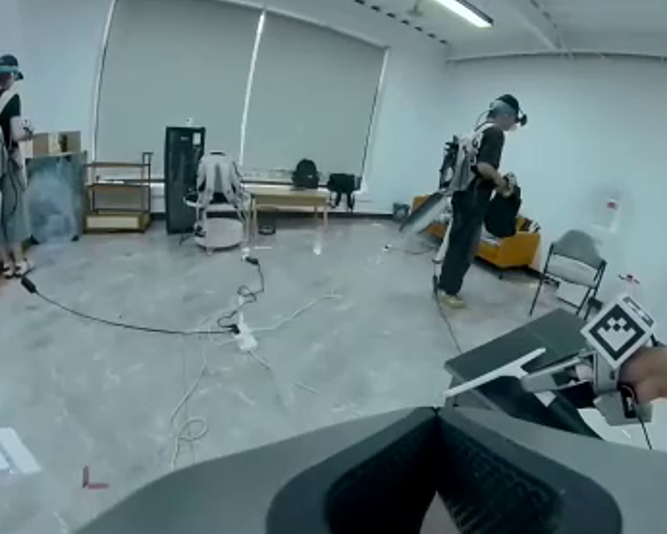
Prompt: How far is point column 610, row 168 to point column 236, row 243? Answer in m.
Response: 3.95 metres

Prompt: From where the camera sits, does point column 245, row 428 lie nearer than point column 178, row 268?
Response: Yes

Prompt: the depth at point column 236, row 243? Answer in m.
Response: 3.04 metres

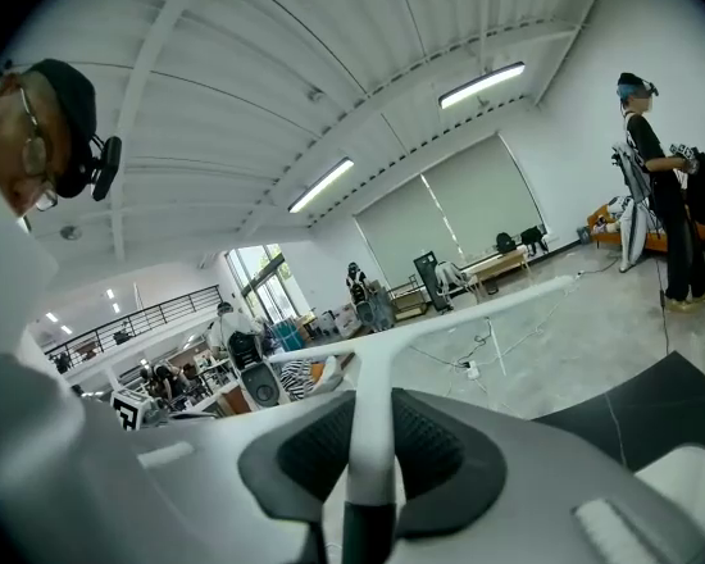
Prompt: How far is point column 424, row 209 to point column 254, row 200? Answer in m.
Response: 3.20 metres

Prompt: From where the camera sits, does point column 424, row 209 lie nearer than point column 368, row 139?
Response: No

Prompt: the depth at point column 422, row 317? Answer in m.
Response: 3.57 metres

